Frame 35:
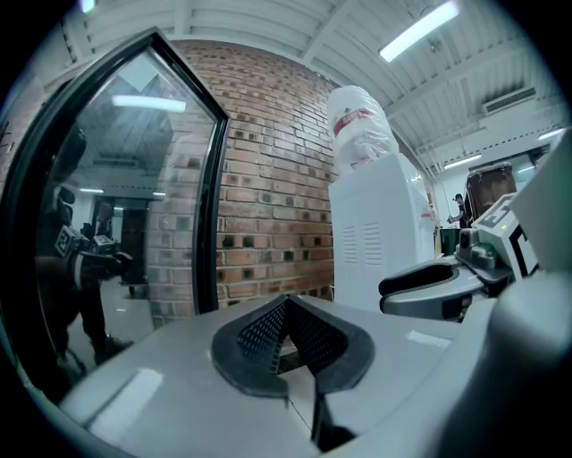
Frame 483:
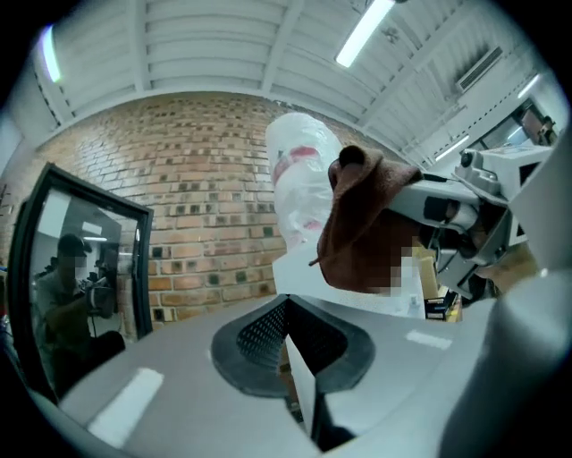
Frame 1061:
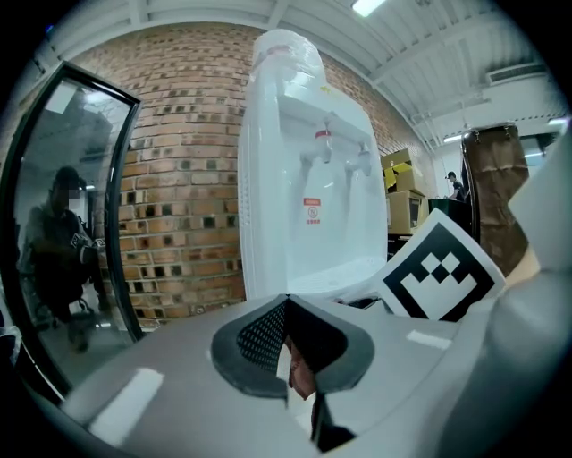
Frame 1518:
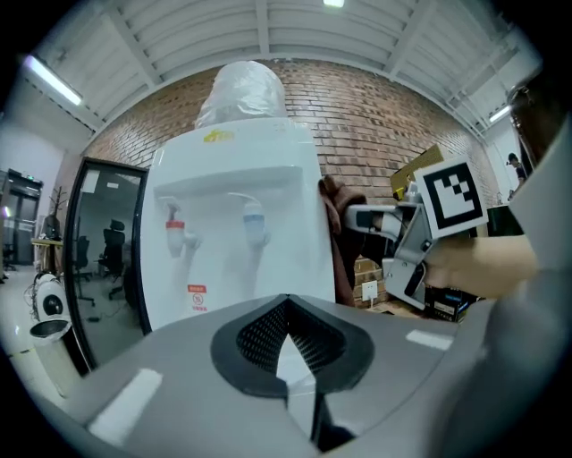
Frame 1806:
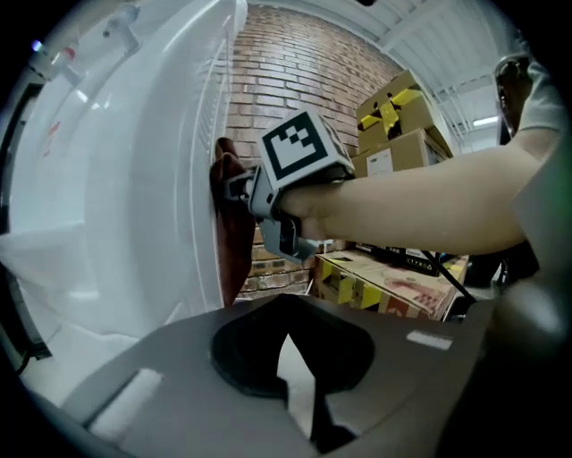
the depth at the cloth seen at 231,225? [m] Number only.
0.204
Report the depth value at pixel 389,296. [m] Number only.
0.198
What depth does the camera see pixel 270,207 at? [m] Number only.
0.129
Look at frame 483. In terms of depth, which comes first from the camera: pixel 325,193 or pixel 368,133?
pixel 325,193
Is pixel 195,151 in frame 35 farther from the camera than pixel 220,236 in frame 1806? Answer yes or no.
Yes.
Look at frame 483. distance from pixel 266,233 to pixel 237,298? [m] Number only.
0.295
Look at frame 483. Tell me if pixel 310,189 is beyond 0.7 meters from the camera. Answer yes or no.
No.
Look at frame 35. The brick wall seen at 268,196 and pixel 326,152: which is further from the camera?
pixel 326,152
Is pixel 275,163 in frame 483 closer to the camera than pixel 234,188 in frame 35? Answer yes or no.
Yes.
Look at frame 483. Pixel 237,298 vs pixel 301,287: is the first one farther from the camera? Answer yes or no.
Yes.
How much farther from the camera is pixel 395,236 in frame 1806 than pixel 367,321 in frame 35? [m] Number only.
0.053
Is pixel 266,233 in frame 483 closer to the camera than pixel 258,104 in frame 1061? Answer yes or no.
No.
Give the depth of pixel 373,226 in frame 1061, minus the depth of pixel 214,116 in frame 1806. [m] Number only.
0.113
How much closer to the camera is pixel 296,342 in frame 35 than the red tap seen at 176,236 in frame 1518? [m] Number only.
0.054
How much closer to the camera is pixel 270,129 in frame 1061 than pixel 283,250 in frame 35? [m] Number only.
0.394
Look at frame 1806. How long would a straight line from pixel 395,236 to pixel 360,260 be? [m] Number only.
0.357
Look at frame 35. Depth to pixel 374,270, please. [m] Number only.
0.320
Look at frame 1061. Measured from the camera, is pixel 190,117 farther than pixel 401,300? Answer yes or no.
Yes.
